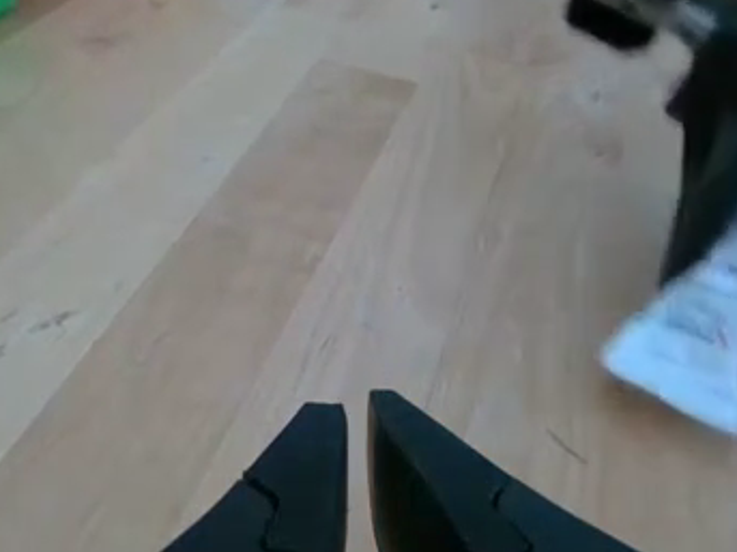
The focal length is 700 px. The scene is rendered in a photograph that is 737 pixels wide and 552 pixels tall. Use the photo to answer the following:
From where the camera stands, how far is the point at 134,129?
0.912 feet

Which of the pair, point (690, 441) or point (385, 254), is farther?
point (385, 254)

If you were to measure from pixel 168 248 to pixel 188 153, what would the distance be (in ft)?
0.188

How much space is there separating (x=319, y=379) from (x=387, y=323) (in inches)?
1.25

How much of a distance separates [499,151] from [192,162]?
0.419 feet

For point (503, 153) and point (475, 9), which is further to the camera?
point (475, 9)

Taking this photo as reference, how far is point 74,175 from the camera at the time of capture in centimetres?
25.1

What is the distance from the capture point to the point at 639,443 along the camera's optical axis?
0.199 metres

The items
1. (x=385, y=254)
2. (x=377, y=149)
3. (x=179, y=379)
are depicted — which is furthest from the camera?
(x=377, y=149)

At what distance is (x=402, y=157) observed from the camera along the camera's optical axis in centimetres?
28.7

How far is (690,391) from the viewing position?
0.203 meters

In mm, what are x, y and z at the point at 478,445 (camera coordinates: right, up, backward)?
(29, -46, -190)

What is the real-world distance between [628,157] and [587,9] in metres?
0.080

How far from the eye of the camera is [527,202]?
0.276 metres

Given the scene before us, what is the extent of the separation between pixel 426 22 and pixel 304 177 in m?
0.166

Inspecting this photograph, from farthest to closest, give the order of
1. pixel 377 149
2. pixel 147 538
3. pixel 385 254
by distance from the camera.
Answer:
pixel 377 149, pixel 385 254, pixel 147 538

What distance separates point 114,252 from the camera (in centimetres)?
22.4

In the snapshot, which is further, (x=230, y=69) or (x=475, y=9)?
(x=475, y=9)

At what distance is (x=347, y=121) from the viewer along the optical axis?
0.303 m

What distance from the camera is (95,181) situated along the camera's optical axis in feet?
0.819

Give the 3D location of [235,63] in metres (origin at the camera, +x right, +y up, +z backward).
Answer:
(-0.064, 0.101, -0.329)

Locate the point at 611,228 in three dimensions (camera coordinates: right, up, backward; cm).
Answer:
(8.9, 1.7, -27.1)

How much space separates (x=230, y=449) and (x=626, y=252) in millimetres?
162
